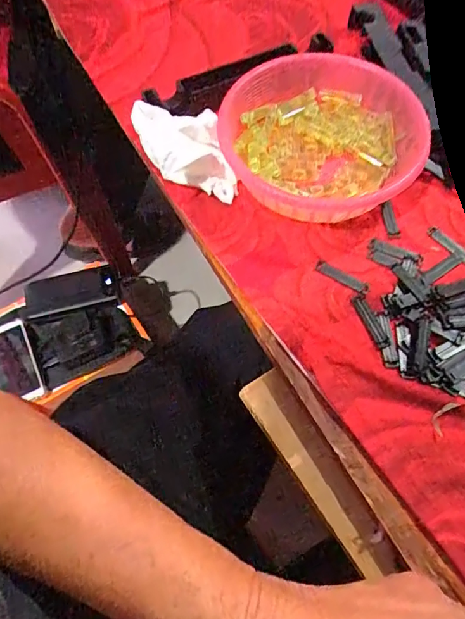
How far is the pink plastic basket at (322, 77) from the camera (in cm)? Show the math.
Opposite edges: (217, 135), (430, 135)
True size ≈ 18.9 cm
Size in pixels = 430 − 217 = 213 px
Focal length ≈ 450 px
Distance from the camera = focal length × true size ÷ size in pixels = 450 × 18.9 ÷ 213 = 39.9 cm
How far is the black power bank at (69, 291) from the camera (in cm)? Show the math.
Opposite edges: (21, 310), (115, 287)
True size ≈ 16.3 cm
Size in pixels = √((115 − 21)² + (310 − 287)²) = 97 px
Distance from the camera = focal length × true size ÷ size in pixels = 450 × 16.3 ÷ 97 = 75.6 cm
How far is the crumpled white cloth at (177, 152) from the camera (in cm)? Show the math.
Opposite edges: (136, 101), (231, 203)
True size ≈ 11.9 cm
Size in pixels = √((231 − 136)² + (203 − 101)²) = 139 px
Distance from the camera = focal length × true size ÷ size in pixels = 450 × 11.9 ÷ 139 = 38.5 cm
